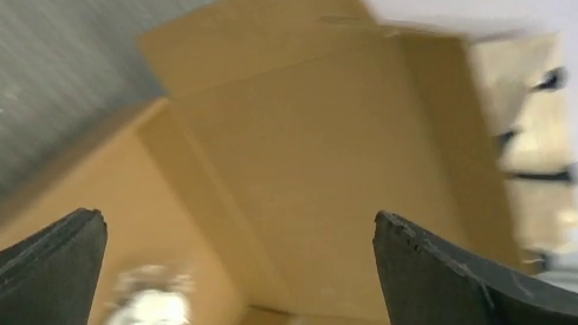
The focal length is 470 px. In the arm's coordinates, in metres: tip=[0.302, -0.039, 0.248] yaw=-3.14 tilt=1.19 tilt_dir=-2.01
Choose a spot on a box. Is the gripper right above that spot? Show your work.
Box: at (312, 117)
Where the gripper would land: (9, 222)
Error right in the picture ≈ 0.146 m
Error up in the picture ≈ 0.071 m
Picture right, in the arm's axes = (cos(yaw), sin(yaw)) = (cos(-3.14), sin(-3.14)) = (-1.000, -0.002)
Picture up, in the arm's axes = (-sin(yaw), cos(yaw)) = (0.002, -1.000)
Move = error right × picture right + error up × picture up = 0.146 × (-1.000, -0.002) + 0.071 × (0.002, -1.000) = (-0.146, -0.071) m
Goal = tip + move = (0.302, -0.039) + (-0.146, -0.071) = (0.156, -0.110) m
Distance to move = √((-0.146)² + (-0.071)²) = 0.162 m
Lined up (within 0.02 m)? 0.162 ≥ 0.02, so no
